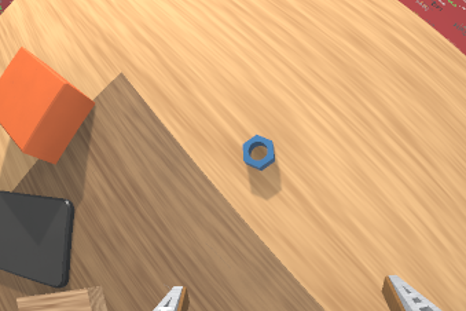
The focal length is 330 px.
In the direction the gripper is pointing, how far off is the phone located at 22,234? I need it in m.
0.093
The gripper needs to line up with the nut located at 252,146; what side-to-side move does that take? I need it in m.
0.014 to the left
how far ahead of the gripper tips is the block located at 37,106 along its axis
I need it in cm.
11.3
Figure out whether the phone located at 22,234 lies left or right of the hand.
left
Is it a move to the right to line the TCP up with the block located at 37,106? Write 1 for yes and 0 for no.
0
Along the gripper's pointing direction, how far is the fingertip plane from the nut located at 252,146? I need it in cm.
10.8
